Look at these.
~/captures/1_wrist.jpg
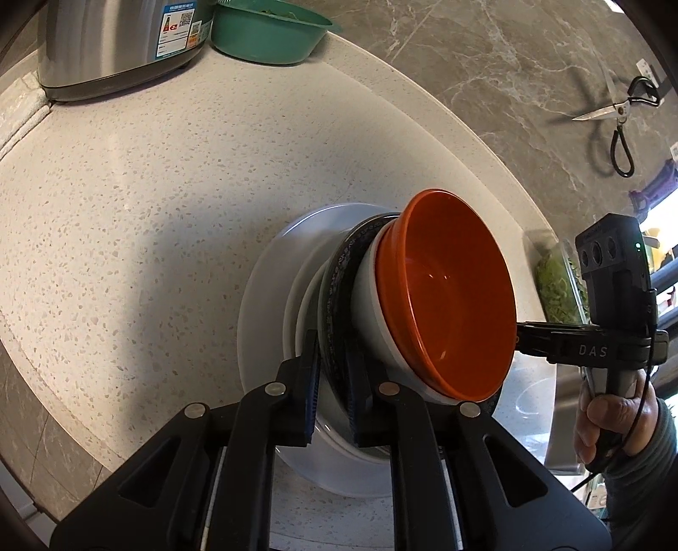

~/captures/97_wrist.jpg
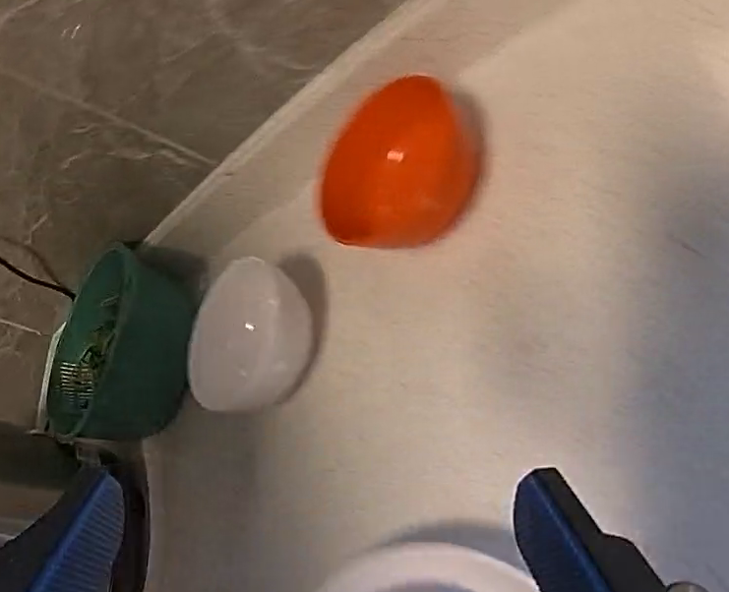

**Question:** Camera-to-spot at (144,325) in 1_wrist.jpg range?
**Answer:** 5 inches.

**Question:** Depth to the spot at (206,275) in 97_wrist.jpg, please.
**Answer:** 23 inches.

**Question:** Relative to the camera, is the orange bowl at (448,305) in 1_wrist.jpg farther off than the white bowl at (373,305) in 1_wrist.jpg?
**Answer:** Yes.

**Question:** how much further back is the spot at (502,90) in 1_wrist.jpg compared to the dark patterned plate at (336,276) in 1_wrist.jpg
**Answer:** 8 inches.

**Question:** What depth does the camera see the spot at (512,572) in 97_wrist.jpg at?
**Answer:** 9 inches.

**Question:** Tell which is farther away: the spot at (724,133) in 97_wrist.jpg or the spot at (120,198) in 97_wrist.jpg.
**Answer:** The spot at (120,198) in 97_wrist.jpg.

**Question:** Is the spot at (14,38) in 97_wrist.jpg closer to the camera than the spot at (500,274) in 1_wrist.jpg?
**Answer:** No.

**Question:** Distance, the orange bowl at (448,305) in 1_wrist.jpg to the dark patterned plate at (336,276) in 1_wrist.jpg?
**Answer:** 4 inches.

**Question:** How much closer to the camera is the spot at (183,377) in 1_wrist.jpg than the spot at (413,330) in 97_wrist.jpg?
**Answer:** 9 inches.

